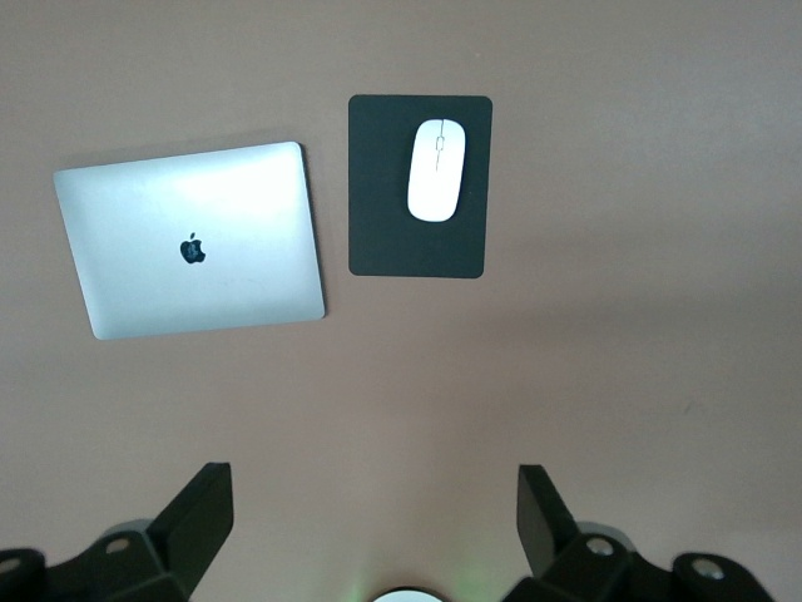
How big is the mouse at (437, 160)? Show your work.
Real size ≈ 11.4 cm
Endpoints: (430, 221), (442, 119)
Size in pixels = √((442 − 430)² + (221 − 119)²) = 103 px
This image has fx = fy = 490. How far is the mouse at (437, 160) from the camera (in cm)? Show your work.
Distance = focal length × real size / size in pixels = 490 × 11.4 / 103 = 54.2 cm
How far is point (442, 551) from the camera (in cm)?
68.4
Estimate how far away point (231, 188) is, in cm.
57.3
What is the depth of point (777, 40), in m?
0.526
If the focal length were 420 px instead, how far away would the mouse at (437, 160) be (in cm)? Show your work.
Distance = focal length × real size / size in pixels = 420 × 11.4 / 103 = 46.5 cm
